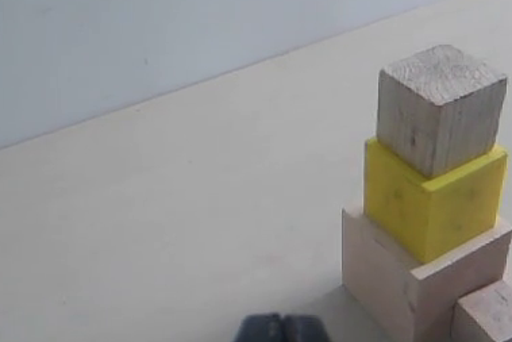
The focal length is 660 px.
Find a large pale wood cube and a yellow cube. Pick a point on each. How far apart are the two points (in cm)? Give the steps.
Large pale wood cube: at (441, 96), depth ≈ 32.0 cm
Yellow cube: at (432, 216), depth ≈ 35.2 cm
Difference in the image plane ≈ 5.9 cm
Depth difference = 35.2 - 32.0 = 3.2 cm
Straight-line distance = √(difference in the image plane² + depth difference²) = √(5.9² + 3.2²) = 6.7 cm
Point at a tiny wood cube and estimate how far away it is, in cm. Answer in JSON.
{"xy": [497, 329], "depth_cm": 38.9}
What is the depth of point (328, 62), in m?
0.688
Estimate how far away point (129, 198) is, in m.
0.544
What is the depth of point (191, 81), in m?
0.658
